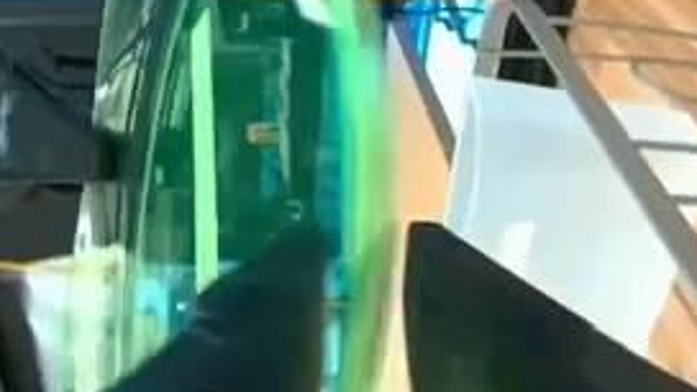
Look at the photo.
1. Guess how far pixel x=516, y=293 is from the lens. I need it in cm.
8.8cm
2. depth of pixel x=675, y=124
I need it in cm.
47.7cm
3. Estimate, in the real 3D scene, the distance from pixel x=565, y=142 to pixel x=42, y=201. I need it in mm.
214mm
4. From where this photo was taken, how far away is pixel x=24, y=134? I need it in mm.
232mm
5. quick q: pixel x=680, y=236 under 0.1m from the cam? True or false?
false
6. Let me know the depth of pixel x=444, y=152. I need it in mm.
1039mm
